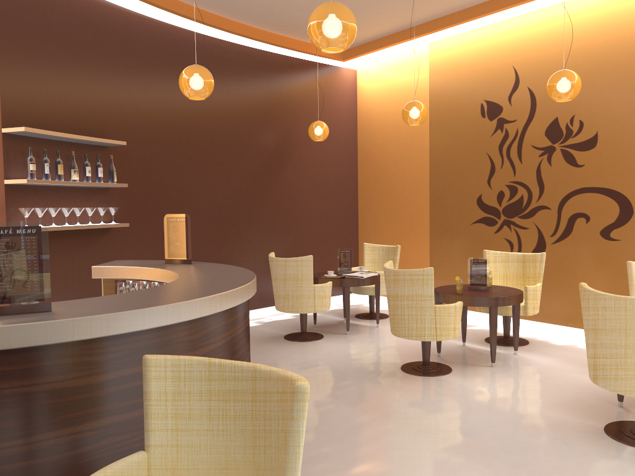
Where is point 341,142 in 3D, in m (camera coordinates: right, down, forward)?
(0.39, -1.55, 8.91)

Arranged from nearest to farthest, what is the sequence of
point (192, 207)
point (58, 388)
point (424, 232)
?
1. point (58, 388)
2. point (192, 207)
3. point (424, 232)

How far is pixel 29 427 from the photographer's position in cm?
231

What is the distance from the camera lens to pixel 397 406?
168 inches

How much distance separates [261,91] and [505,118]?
132 inches

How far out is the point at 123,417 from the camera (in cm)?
253

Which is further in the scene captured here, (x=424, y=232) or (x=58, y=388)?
(x=424, y=232)

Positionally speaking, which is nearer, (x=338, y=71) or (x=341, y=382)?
(x=341, y=382)

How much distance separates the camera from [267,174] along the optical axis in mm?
7961

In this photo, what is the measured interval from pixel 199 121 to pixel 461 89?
3.54 m

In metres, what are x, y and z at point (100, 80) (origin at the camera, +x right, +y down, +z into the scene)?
(-2.30, -1.67, 5.85)

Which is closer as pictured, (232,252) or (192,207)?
(192,207)

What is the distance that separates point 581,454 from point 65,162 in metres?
5.07

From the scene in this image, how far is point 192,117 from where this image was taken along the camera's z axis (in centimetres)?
698

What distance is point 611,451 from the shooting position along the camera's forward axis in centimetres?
344

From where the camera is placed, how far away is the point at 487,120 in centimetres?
720

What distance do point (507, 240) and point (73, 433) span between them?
5881mm

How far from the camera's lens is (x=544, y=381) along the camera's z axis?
4816 millimetres

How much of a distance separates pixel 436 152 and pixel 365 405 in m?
4.56

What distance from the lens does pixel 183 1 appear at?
6491 mm

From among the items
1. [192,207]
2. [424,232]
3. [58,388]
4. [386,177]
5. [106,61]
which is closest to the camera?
[58,388]

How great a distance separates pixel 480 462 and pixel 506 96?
5.02 metres

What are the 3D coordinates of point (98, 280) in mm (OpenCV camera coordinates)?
(-2328, 452, 5858)
